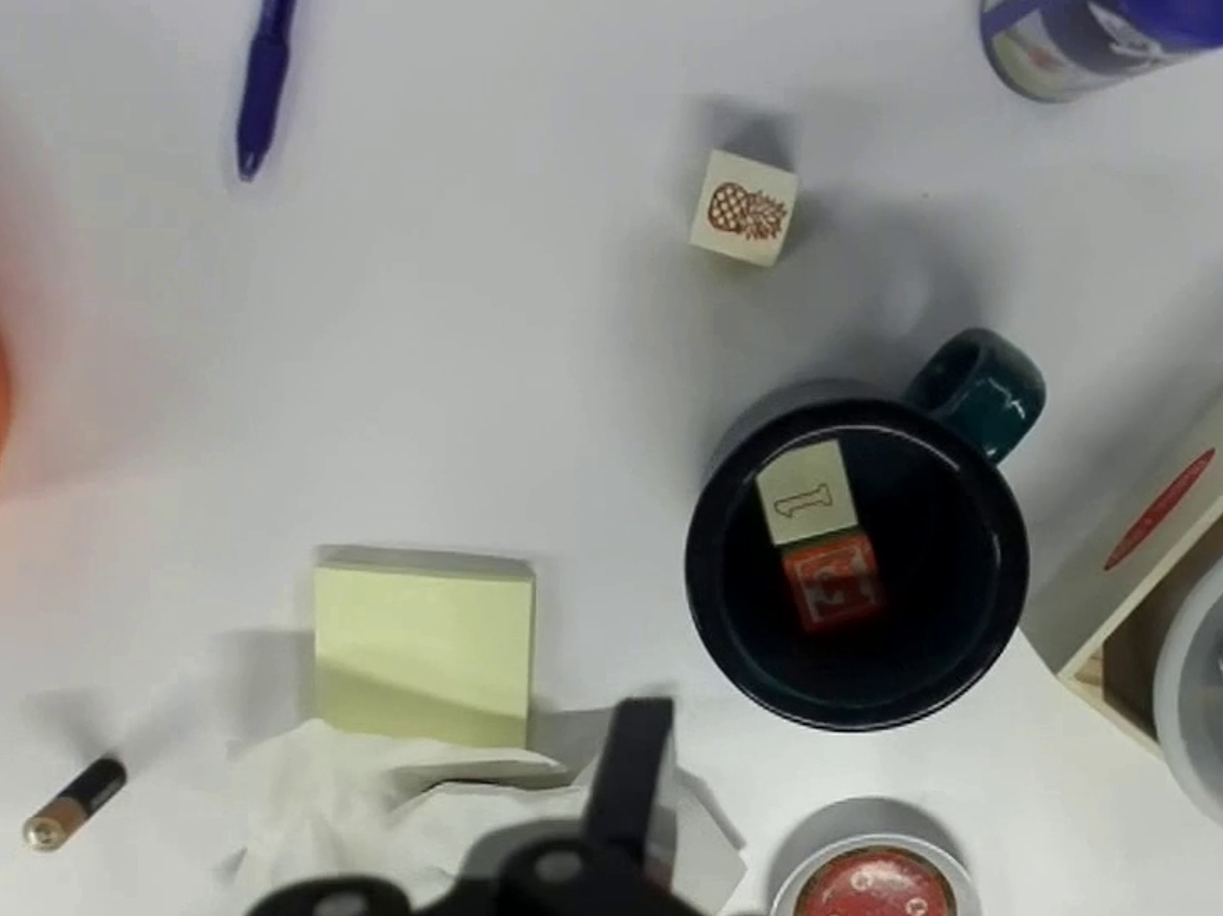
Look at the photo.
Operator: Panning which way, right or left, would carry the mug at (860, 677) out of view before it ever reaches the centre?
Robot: Left.
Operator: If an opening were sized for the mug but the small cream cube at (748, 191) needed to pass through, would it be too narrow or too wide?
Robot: Too wide.
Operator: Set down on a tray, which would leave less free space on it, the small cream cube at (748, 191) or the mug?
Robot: The mug.
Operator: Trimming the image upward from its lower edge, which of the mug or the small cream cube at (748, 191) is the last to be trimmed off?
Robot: The small cream cube.
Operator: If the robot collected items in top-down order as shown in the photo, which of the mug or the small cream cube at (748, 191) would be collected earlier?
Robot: The small cream cube.
